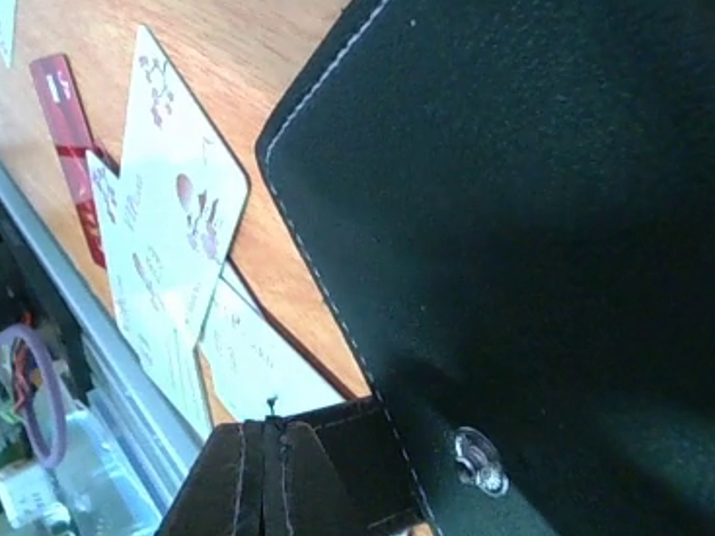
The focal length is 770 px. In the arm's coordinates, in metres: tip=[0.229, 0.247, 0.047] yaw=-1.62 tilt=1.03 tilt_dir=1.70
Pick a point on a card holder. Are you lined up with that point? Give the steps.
Card holder: at (571, 162)
Spot straight below the gripper: (403, 389)
Error right in the picture: about 0.016 m
Error up in the picture: about 0.046 m
Picture right, in the arm's axes = (cos(yaw), sin(yaw)) = (cos(-1.62), sin(-1.62)) = (-0.049, -0.999)
Picture up, in the arm's axes = (-sin(yaw), cos(yaw)) = (0.999, -0.049)
Move = error right * picture right + error up * picture up = 0.016 * (-0.049, -0.999) + 0.046 * (0.999, -0.049) = (0.045, -0.018) m
Target = tip + move = (0.229, 0.247) + (0.045, -0.018) = (0.274, 0.229) m
Distance to move = sqrt(0.045^2 + (-0.018)^2) = 0.048 m
Lined up (within 0.02 m)? 0.048 >= 0.02, so no
